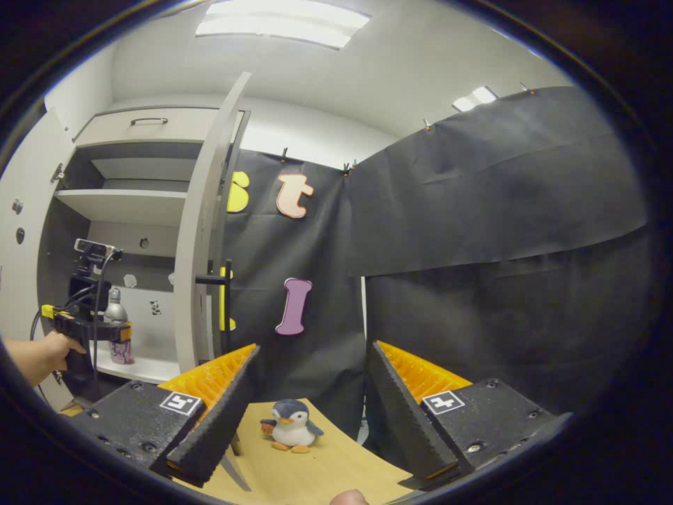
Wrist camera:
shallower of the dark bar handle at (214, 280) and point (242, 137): the dark bar handle at (214, 280)
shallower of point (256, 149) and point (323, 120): point (256, 149)
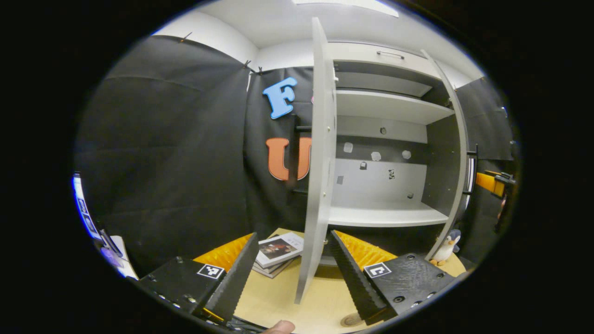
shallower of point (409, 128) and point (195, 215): point (409, 128)
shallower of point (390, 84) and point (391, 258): point (391, 258)
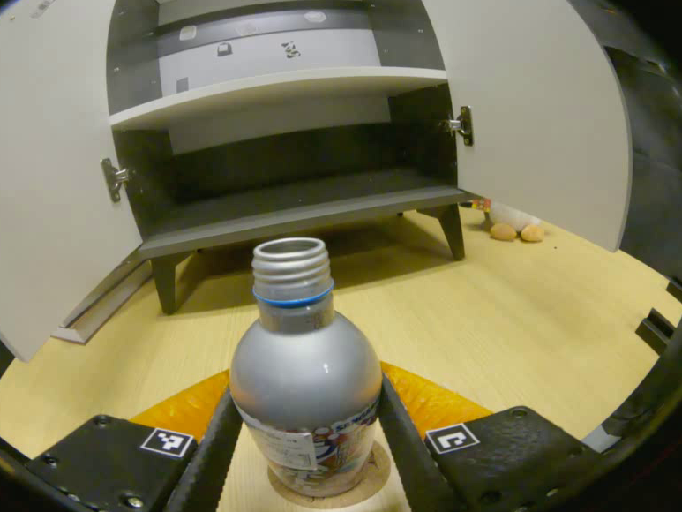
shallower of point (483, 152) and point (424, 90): point (483, 152)
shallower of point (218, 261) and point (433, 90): point (433, 90)
